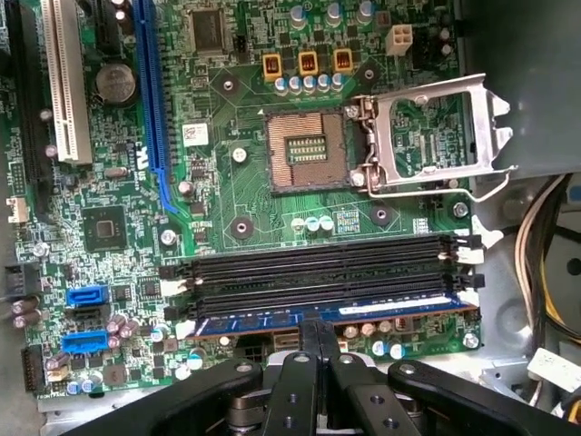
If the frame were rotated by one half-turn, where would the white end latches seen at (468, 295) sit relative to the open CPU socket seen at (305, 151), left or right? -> left
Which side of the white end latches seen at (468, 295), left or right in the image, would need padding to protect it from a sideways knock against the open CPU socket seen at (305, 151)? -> left
